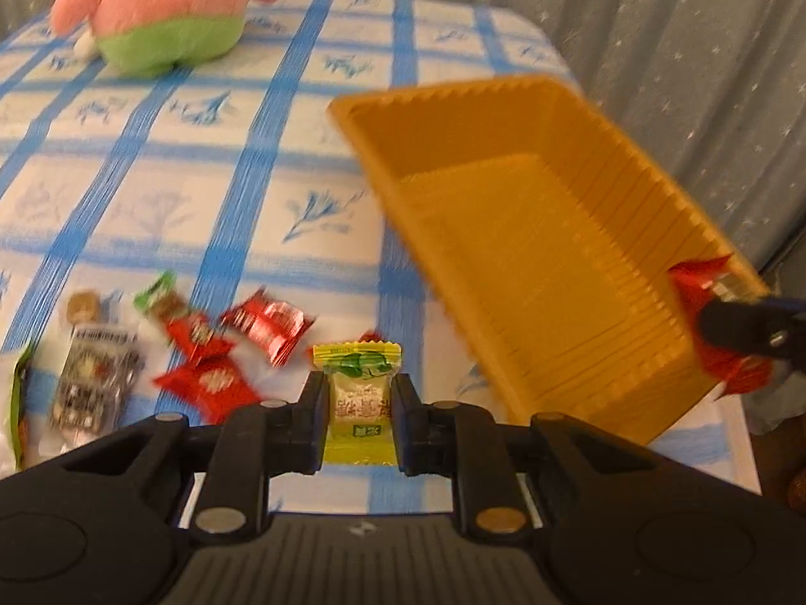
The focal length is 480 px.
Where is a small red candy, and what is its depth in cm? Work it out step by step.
Pixel: (276, 325)
Edges: (252, 341), (280, 300)
Span in the image = sqrt((280 - 252)^2 + (341 - 300)^2) = 50 px
True span ≈ 2.8 cm
Distance from the camera = focal length * true span / span in the image = 480 * 2.8 / 50 = 26.9 cm
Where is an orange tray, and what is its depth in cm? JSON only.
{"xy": [547, 232], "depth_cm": 33.9}
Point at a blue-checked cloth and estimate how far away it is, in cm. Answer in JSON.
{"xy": [47, 177], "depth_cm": 34.0}
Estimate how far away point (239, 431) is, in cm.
8.7
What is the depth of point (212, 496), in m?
0.065
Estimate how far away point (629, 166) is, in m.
0.315
